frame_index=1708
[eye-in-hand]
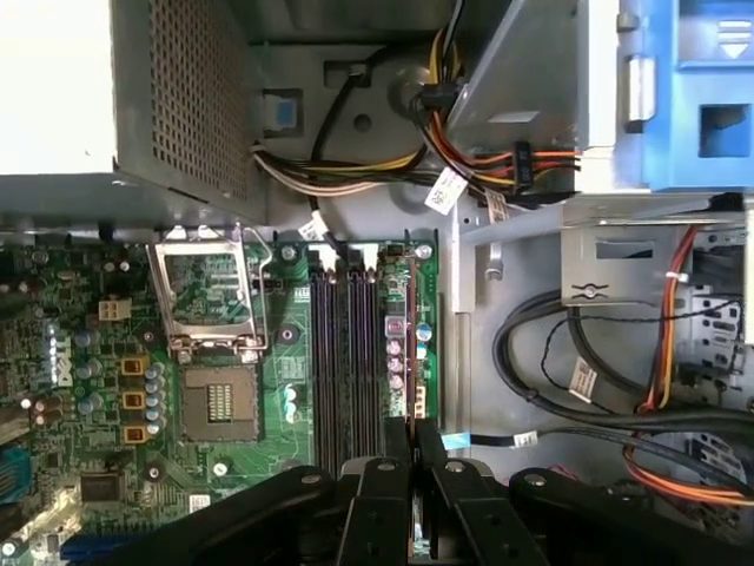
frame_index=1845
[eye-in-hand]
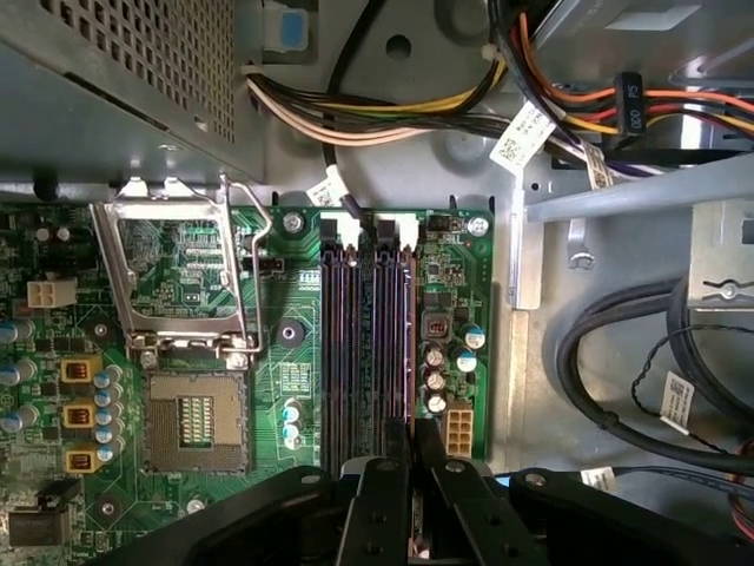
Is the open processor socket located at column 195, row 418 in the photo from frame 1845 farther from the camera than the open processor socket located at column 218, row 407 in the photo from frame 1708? no
